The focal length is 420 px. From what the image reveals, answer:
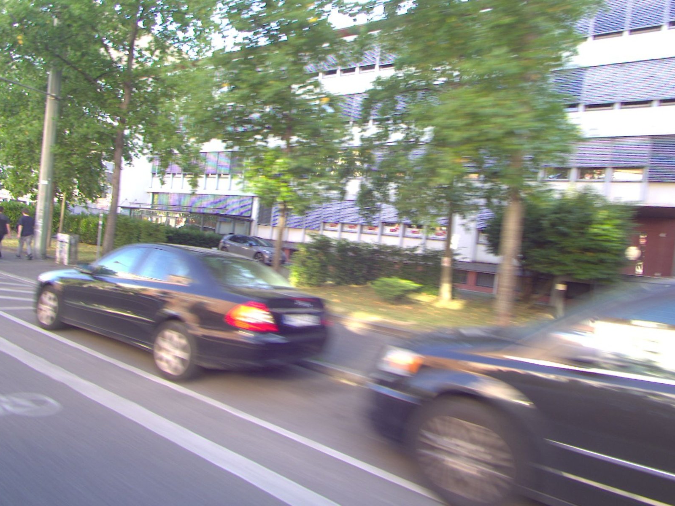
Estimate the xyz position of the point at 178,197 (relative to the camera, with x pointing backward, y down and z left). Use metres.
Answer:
(-35.80, -4.49, 13.50)

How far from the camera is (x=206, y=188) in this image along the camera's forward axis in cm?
3435

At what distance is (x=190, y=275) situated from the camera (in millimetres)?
4746

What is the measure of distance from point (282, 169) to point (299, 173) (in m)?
0.51

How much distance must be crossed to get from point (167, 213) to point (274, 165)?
23523mm

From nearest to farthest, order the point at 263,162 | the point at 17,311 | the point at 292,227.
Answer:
1. the point at 17,311
2. the point at 263,162
3. the point at 292,227

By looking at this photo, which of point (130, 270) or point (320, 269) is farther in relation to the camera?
point (320, 269)

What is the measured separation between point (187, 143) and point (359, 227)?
42.5 feet

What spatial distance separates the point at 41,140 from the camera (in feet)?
55.2

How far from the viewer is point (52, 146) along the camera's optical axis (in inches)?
609

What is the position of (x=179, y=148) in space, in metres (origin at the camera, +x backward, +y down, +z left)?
(-15.10, -3.60, 5.62)

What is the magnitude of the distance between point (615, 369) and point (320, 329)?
3288 millimetres

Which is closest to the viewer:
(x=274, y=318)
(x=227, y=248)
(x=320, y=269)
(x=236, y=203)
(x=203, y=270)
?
(x=274, y=318)

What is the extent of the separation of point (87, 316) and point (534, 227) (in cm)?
1315

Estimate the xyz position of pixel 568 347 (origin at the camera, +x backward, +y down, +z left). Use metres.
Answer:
(-2.53, 0.56, -1.43)

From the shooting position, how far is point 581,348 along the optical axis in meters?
2.34

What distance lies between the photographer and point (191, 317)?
4.43m

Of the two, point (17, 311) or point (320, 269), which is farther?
point (320, 269)

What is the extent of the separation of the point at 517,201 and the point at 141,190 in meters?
37.8

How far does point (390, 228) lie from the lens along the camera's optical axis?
25.3m

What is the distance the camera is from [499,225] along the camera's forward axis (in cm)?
1670

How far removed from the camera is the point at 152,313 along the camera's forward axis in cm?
472
